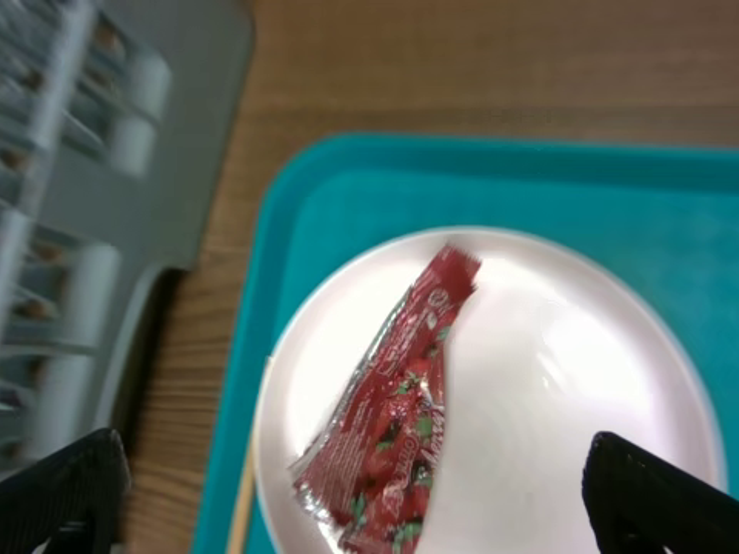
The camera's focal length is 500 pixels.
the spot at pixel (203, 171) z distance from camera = 29 cm
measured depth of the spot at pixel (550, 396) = 22 cm
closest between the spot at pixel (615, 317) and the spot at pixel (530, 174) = The spot at pixel (615, 317)
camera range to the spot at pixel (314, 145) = 26 cm
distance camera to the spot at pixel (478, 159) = 24 cm
